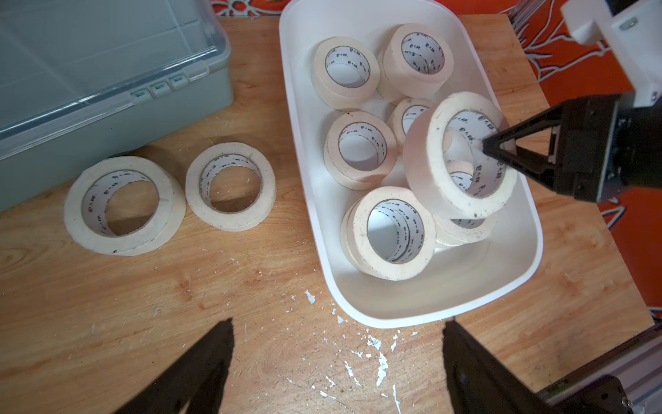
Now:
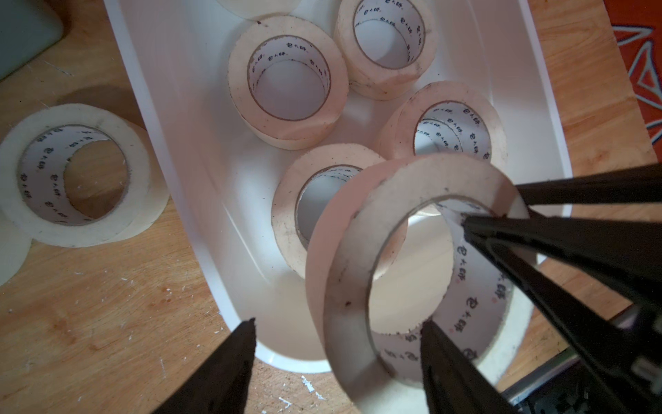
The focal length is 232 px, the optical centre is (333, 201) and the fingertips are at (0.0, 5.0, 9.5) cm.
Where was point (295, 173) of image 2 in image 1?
[368, 200]
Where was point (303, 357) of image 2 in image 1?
[373, 316]
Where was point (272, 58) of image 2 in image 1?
[348, 133]
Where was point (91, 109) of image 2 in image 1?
[247, 146]
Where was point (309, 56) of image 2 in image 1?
[372, 135]
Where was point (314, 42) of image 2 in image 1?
[379, 127]
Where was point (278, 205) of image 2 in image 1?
[358, 217]
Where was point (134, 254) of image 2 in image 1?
[242, 243]
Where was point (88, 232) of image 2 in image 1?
[231, 219]
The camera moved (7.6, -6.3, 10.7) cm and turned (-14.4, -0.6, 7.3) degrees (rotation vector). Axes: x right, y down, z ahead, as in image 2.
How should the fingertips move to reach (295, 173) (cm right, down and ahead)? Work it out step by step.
Same point in image 1: (368, 200)
Lens distortion: small
Without the rotation = (368, 200) rotated by (14.4, 0.6, -7.3) degrees = (368, 136)
Parallax in x = 368 - 295 = 73 px
Pixels from centre = 368 - 333 = 35 px
Depth = (focal length × move right - pixels from centre × move ahead) / parallax = (232 × 7.6 - 35 × 10.7) / 73 = (1763.2 - 374.5) / 73 = 1388.7 / 73 = 19.0 cm
Right of the camera ≈ -3.1 cm
Down from the camera ≈ -2.1 cm
Offset = (right, down, depth) - fingertips = (-3.1, -2.1, 19.0) - (0.0, 5.0, 9.5) = (-3.1, -7.1, 9.5) cm
If I closed now, would that point be between the fingertips? no
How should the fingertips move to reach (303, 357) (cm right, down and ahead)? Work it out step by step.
Same point in image 1: (373, 316)
Lens distortion: small
Without the rotation = (373, 316) rotated by (14.4, 0.6, -7.3) degrees = (382, 245)
Parallax in y = 245 - 357 = -112 px
Pixels from centre = 245 - 201 = 44 px
Depth = (focal length × move down - pixels from centre × move ahead) / parallax = (232 × (-6.3) - 44 × 10.7) / (-112) = (-1461.6 - 470.8) / (-112) = -1932.4 / (-112) = 17.3 cm
Right of the camera ≈ -2.2 cm
Down from the camera ≈ 11.0 cm
Offset = (right, down, depth) - fingertips = (-2.2, 11.0, 17.3) - (0.0, 5.0, 9.5) = (-2.2, 6.0, 7.8) cm
If I closed now, would that point be between the fingertips? no
